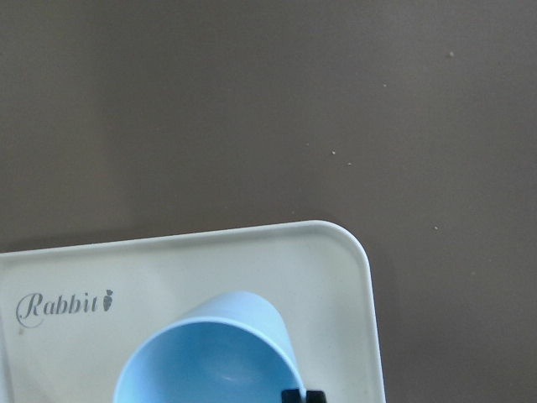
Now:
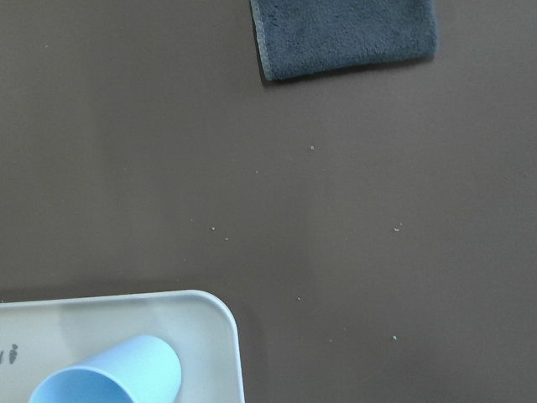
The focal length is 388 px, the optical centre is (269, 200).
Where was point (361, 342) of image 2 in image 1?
[510, 275]
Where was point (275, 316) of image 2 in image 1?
[408, 249]
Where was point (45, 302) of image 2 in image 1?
[143, 242]
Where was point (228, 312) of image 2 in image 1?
[358, 244]
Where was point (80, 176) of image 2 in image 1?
[178, 101]
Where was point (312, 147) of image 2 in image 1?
[451, 53]
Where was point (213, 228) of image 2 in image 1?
[334, 153]
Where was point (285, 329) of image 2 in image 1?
[420, 263]
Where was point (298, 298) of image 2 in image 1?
[435, 228]
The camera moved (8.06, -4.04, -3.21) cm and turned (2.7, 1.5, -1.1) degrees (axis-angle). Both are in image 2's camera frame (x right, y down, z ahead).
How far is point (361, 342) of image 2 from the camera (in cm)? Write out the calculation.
Same point in image 1: (510, 275)
Lens distortion: small
With the camera's turn undone = (510, 275) rotated by (-2.7, -1.5, 1.1) degrees = (497, 297)
Shift in x = 497 − 361 = 136 px
Pixels from centre = 497 − 269 = 228 px
Depth = (focal length × move right − pixels from centre × move ahead) ÷ shift = (388 × 8.06 − 228 × (-3.21)) ÷ 136 = (3127.28 − (-731.88)) ÷ 136 = 3859.16 ÷ 136 = 28.4 cm
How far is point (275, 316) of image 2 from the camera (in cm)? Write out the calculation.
Same point in image 1: (408, 249)
Lens distortion: small
With the camera's turn undone = (408, 249) rotated by (-2.7, -1.5, 1.1) degrees = (396, 270)
Shift in x = 396 − 275 = 121 px
Pixels from centre = 396 − 269 = 127 px
Depth = (focal length × move right − pixels from centre × move ahead) ÷ shift = (388 × 8.06 − 127 × (-3.21)) ÷ 121 = (3127.28 − (-407.67)) ÷ 121 = 3534.95 ÷ 121 = 29.2 cm
